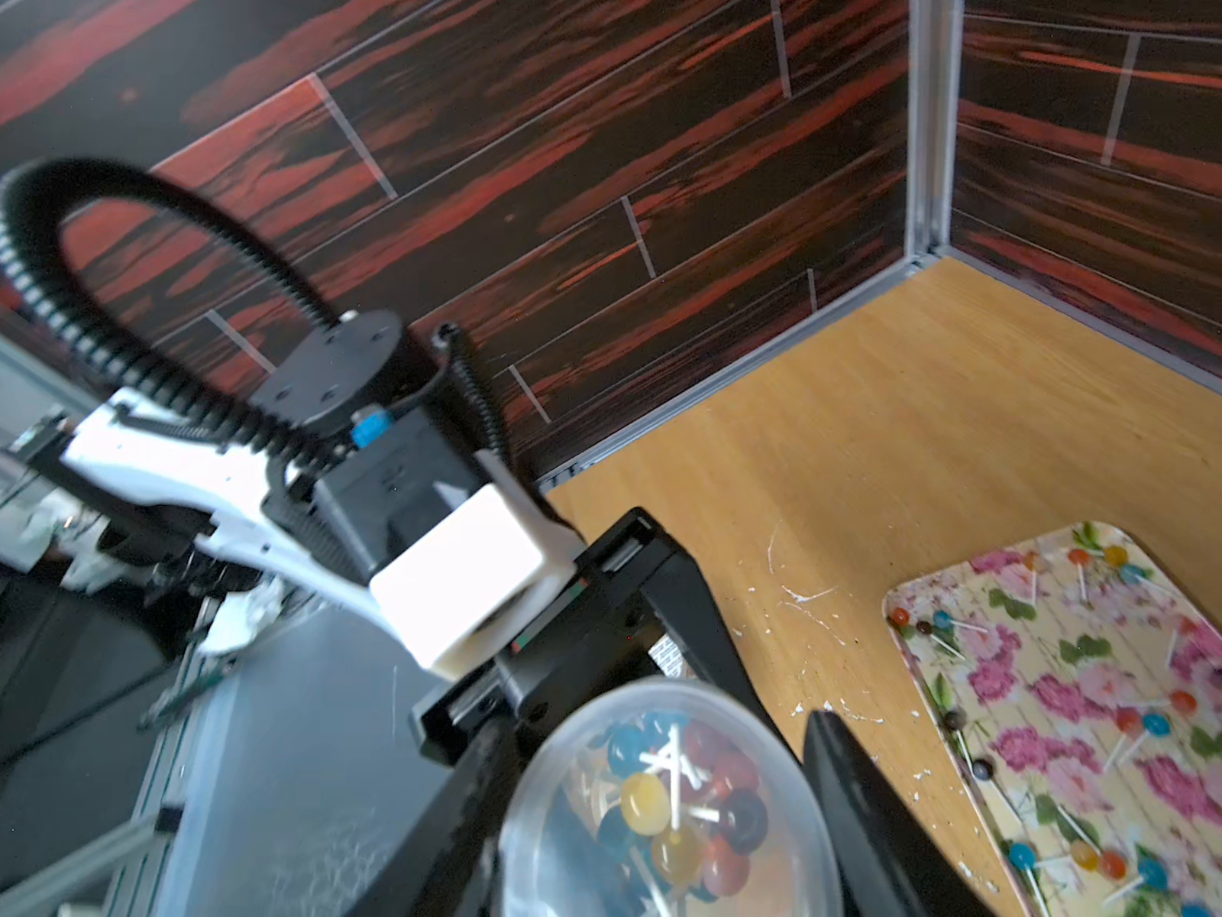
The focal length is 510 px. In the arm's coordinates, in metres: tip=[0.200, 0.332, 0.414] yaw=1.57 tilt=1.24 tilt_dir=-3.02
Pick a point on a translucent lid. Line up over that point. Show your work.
Translucent lid: pixel (595, 848)
Going straight down, the gripper lands at: (651, 746)
Gap right in the image ≈ -0.003 m
Gap up in the image ≈ -0.017 m
Image right, in the arm's axes = (cos(yaw), sin(yaw)) = (cos(1.57), sin(1.57)) = (0.001, 1.000)
Image up, in the arm's axes = (-sin(yaw), cos(yaw)) = (-1.000, 0.001)
Move = gap right · image right + gap up · image up = -0.003 · (0.001, 1.000) + (-0.017) · (-1.000, 0.001) = (0.017, -0.003) m
Target = tip + move = (0.200, 0.332) + (0.017, -0.003) = (0.217, 0.329) m
Length of the move = √(0.017² + (-0.003)²) = 0.017 m
Lined up before moving (within 0.02 m)? 0.017 < 0.02, so yes
